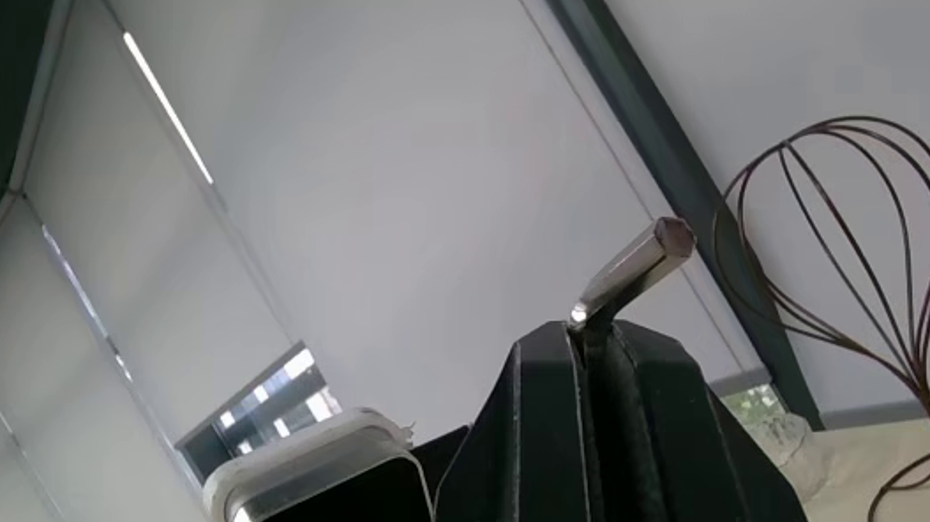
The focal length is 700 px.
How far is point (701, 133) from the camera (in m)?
0.927
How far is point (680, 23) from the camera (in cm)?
88.6
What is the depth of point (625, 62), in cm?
94.4
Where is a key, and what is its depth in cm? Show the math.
Position in the image: (634, 272)
Edges: (570, 317), (688, 227)
Size in the image = √((688 − 570)² + (317 − 227)²) = 148 px
True size ≈ 1.9 cm
Distance from the camera = focal length × true size ÷ size in the image = 700 × 1.9 ÷ 148 = 9.0 cm
